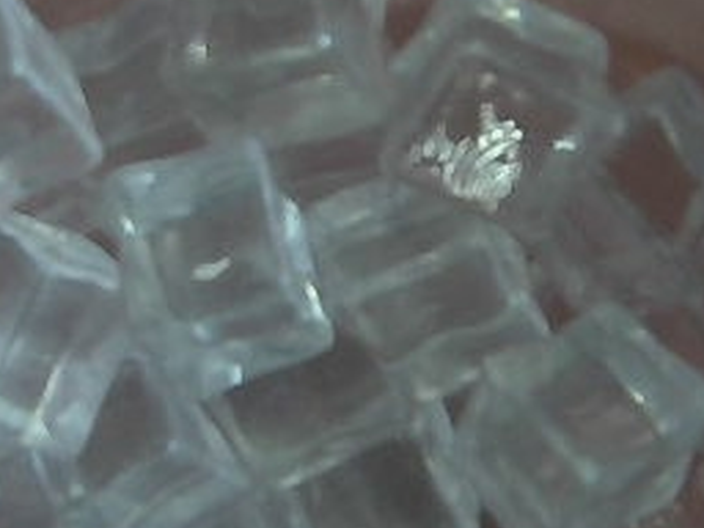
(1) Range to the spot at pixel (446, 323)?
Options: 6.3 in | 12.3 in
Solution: 6.3 in
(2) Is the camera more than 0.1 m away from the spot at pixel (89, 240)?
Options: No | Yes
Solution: Yes
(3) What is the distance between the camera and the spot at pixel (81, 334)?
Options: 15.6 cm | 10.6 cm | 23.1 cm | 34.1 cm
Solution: 15.6 cm
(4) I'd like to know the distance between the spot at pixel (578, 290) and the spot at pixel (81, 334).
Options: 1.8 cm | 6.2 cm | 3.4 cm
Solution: 6.2 cm
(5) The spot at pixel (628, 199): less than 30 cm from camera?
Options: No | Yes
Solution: Yes
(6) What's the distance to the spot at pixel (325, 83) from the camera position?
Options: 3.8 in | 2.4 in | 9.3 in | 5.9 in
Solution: 5.9 in
